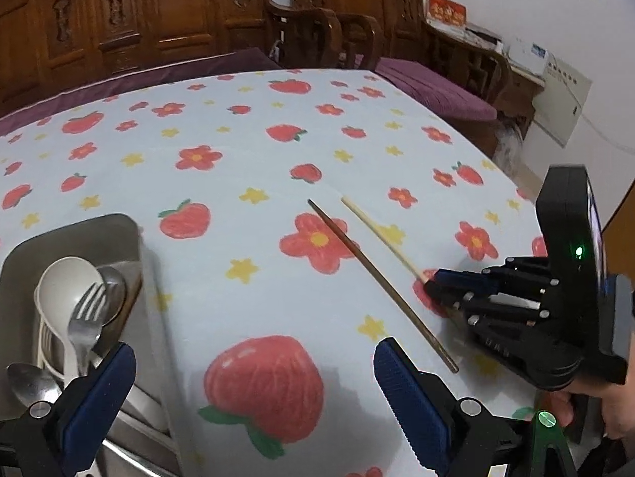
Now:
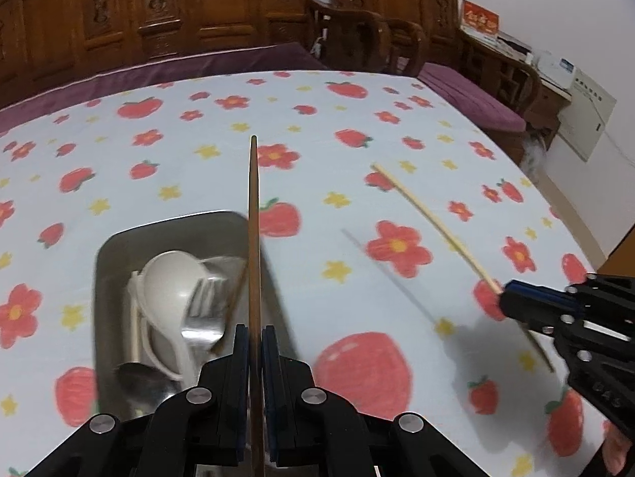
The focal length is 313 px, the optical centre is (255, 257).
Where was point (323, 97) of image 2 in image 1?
[262, 96]
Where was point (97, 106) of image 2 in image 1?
[47, 124]
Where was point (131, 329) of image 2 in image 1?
[37, 334]
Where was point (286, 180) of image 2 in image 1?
[204, 180]
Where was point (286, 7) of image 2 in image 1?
[244, 13]
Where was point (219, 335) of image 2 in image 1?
[96, 339]
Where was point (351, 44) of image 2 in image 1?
[306, 44]
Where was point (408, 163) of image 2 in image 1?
[344, 153]
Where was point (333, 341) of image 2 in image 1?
[229, 346]
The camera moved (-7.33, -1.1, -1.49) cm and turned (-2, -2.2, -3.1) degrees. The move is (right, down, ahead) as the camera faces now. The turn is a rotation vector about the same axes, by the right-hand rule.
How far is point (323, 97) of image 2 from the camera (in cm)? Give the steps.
Match in image 1: (262, 96)
Lens distortion: too large to triangulate
Depth by eye ~ 48.5 cm
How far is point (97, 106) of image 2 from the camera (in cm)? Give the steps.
Match in image 1: (47, 124)
Lens distortion: too large to triangulate
Depth by eye ~ 48.8 cm
